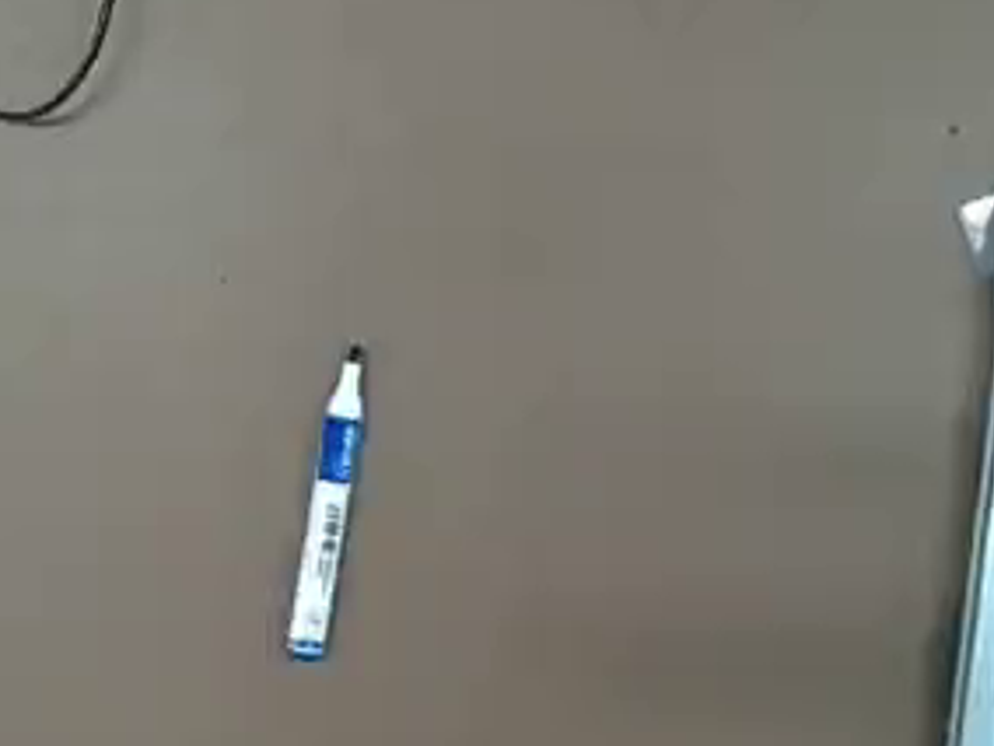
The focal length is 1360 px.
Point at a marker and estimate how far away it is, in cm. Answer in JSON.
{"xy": [327, 516], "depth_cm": 57.9}
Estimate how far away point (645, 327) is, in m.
0.58
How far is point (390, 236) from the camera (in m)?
0.58
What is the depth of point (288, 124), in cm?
57.2
